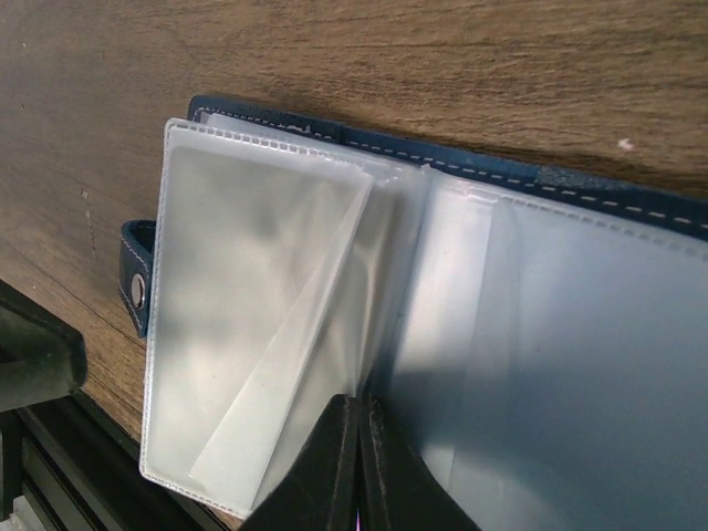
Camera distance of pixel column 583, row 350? 2.7 inches
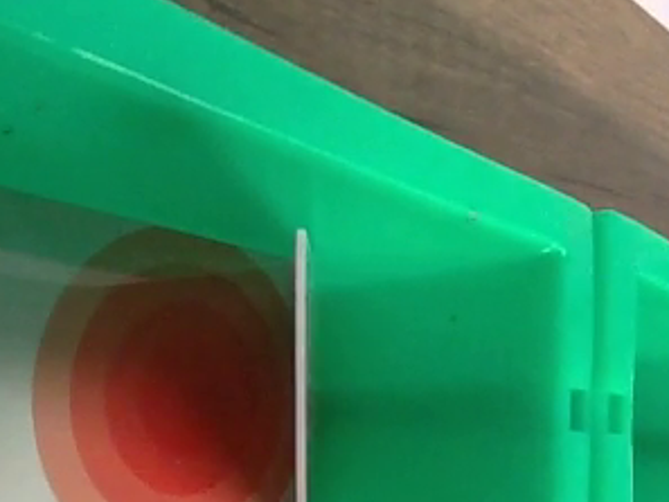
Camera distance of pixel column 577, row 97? 12.7 inches
